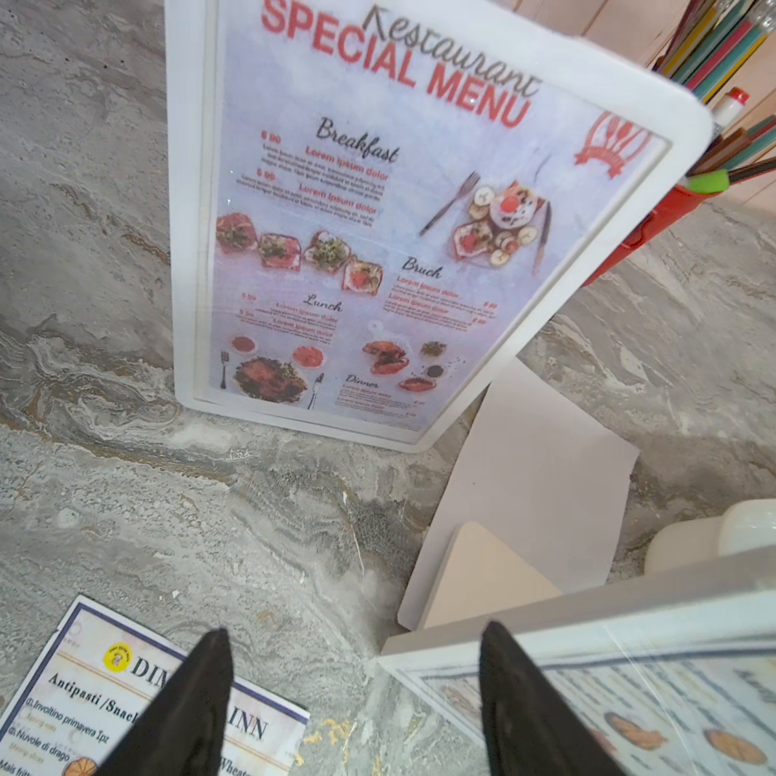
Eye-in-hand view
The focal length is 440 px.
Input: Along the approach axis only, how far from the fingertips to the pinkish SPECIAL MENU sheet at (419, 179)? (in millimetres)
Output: About 104 mm.
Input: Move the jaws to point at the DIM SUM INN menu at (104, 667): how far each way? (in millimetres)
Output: 128 mm left / 127 mm down.
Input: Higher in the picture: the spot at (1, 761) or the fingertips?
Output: The fingertips.
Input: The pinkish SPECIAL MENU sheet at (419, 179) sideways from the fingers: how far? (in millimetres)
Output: 22 mm right.
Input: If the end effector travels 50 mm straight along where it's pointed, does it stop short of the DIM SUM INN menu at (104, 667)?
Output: Yes.
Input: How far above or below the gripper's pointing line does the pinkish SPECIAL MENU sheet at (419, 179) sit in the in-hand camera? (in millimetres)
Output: 83 mm up.
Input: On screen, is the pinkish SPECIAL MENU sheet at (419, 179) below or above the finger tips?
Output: Above.
